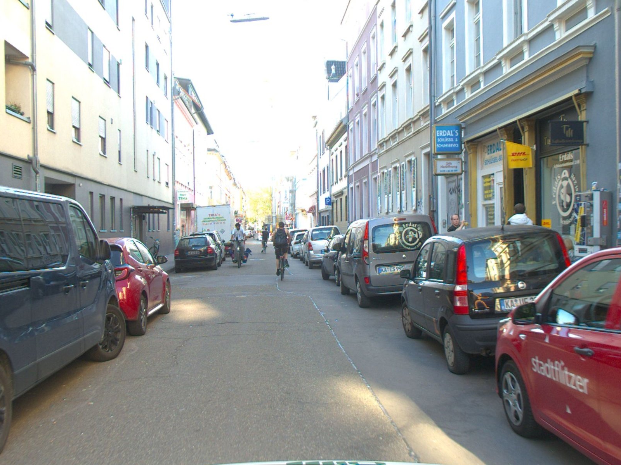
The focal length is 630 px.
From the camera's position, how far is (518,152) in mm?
13141

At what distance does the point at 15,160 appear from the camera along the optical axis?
15506 millimetres

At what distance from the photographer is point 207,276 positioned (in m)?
22.3

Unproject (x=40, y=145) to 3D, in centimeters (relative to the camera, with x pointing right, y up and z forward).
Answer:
(-751, 230, 1734)

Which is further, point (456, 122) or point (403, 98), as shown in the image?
point (403, 98)

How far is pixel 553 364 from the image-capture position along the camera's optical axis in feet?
14.1

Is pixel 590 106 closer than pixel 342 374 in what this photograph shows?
No

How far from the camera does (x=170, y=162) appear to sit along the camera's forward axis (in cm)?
4285

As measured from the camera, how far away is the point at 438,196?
66.0 ft

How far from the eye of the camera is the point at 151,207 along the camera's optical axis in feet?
103

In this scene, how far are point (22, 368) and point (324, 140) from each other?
5241 centimetres

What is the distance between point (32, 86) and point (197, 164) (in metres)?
44.6

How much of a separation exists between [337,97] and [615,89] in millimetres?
42121

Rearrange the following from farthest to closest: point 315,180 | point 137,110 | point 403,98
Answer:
point 315,180
point 137,110
point 403,98

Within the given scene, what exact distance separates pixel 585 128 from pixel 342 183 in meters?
33.7

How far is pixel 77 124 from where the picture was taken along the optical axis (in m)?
21.1

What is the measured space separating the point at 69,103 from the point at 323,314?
506 inches

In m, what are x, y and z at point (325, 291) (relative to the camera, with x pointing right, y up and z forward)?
(0.38, -1.44, 16.17)

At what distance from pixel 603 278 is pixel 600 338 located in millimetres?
390

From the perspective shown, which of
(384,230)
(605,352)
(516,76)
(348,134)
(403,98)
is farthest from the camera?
(348,134)

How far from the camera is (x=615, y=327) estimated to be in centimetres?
361

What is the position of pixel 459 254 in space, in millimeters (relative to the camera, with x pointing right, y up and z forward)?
(1672, -234, 7059)

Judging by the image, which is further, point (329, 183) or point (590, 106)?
point (329, 183)
